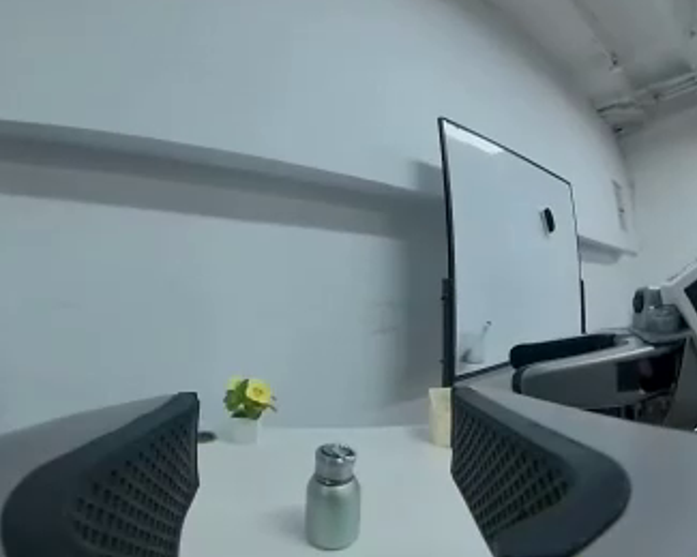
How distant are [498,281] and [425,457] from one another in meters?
0.742

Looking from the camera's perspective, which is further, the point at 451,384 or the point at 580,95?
the point at 580,95

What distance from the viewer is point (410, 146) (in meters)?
1.178

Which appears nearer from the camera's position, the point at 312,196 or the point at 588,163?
the point at 312,196

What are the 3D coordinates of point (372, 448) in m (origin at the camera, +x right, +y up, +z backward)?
(0.055, -0.382, -0.697)

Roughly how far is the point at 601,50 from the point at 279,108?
314.5cm

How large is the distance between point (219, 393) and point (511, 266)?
1.139 meters

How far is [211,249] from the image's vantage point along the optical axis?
91.5 cm

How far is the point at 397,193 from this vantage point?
3.960 ft

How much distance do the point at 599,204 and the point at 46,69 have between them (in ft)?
11.857

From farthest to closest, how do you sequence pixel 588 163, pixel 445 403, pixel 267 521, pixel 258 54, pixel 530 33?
1. pixel 588 163
2. pixel 530 33
3. pixel 258 54
4. pixel 445 403
5. pixel 267 521

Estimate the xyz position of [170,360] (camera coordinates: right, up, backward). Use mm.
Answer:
(-499, -247, -842)

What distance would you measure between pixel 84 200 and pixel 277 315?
673 millimetres

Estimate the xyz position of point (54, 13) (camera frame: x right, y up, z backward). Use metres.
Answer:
(-0.809, 0.703, -0.498)

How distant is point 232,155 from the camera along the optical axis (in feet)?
2.708

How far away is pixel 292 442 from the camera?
71.7cm

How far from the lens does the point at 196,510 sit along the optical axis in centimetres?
44.0

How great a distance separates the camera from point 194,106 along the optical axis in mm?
743

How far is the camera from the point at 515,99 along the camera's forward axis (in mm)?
1745

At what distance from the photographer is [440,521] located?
0.444 metres

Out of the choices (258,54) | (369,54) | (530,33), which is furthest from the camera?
(530,33)

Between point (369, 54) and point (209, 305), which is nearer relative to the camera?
point (209, 305)

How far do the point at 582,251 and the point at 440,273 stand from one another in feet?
5.711
